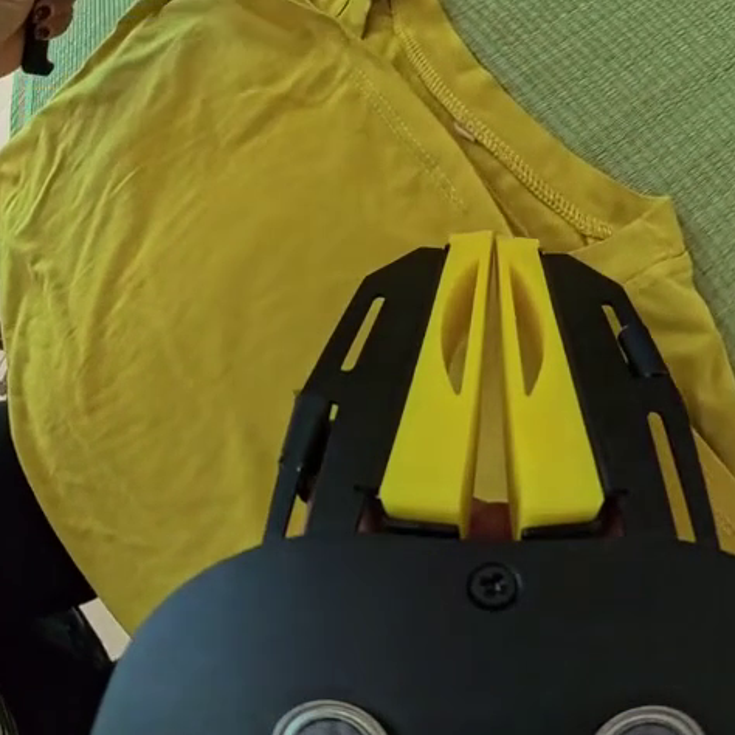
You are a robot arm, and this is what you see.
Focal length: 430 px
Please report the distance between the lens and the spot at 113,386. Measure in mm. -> ~269 mm.
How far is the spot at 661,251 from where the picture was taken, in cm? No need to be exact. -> ~15 cm.
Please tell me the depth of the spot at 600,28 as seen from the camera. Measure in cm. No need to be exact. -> ~16 cm.
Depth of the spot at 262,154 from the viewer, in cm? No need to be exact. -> ~23 cm.
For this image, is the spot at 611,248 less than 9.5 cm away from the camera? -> No.
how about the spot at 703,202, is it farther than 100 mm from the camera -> Yes.
